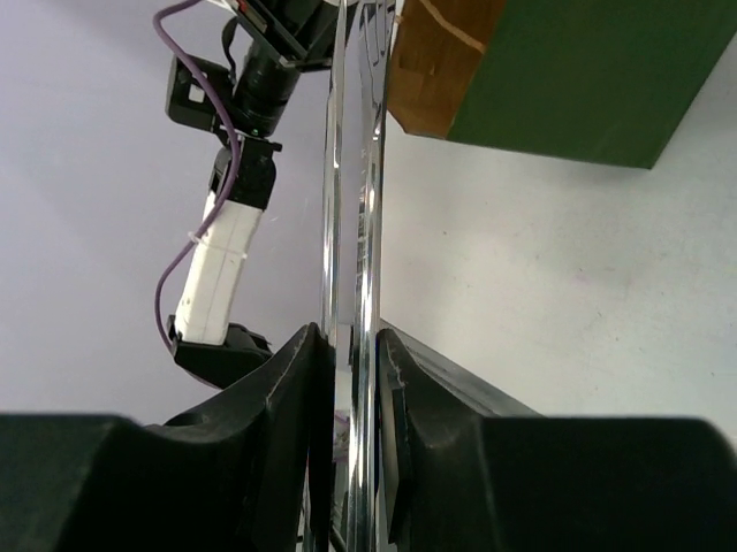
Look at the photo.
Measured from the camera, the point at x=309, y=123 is 90.4 centimeters away.
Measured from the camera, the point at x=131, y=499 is 3.9 centimeters away.
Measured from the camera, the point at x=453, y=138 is 34.1 centimeters away.
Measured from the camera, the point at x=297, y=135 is 89.7 centimeters away.
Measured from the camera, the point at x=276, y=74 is 46.1 centimeters away.
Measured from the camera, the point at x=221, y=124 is 48.6 centimeters away.
